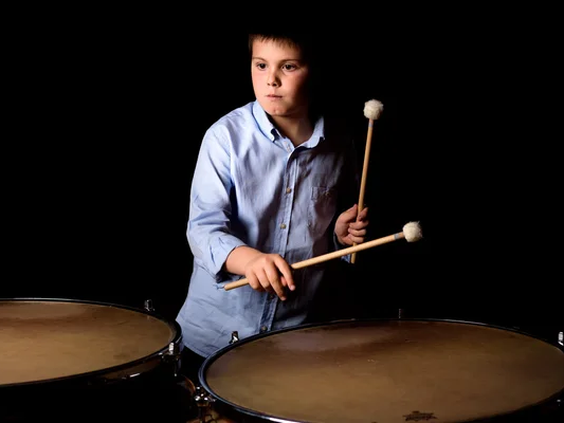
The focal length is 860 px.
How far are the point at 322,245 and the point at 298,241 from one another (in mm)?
67

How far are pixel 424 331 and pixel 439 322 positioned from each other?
7 centimetres

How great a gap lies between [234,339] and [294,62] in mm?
561

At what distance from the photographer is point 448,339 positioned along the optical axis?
144cm

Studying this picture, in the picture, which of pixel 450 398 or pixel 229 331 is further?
pixel 229 331

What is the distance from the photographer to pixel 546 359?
133 centimetres

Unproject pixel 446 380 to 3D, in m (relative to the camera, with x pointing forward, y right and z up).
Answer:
(1.23, 0.23, -0.24)

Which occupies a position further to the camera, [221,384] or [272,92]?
[272,92]

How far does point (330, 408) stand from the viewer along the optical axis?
1.11m

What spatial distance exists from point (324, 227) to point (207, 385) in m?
0.63

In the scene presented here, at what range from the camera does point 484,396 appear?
1.15m

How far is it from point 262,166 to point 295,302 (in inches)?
11.1

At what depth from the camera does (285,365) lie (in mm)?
1289

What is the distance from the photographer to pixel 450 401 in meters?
1.13

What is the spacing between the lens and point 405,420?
106 centimetres

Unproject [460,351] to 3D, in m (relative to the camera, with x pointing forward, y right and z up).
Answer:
(1.37, 0.29, -0.22)

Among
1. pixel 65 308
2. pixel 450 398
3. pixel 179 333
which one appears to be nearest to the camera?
pixel 450 398

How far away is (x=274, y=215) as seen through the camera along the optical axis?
5.56ft

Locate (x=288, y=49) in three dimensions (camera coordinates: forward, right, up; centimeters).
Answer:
(164, 1, 31)

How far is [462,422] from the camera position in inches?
40.6

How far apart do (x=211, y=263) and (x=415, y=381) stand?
0.46 m

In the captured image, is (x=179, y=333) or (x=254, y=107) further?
(x=254, y=107)

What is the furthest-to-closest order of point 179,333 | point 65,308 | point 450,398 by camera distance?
point 65,308
point 179,333
point 450,398
